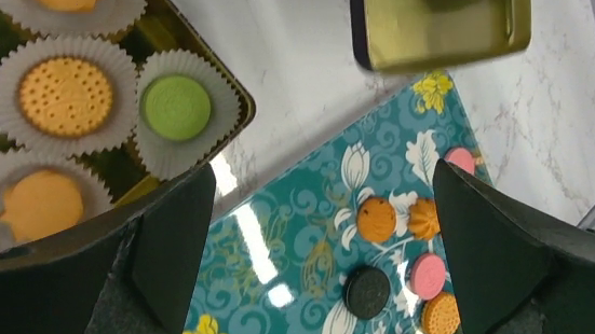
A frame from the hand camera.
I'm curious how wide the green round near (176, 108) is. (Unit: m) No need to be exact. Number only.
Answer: 0.05
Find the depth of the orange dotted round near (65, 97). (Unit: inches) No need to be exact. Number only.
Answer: 10
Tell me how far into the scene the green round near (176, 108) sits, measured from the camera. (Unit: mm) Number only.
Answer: 289
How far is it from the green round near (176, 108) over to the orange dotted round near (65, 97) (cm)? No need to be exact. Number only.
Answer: 7
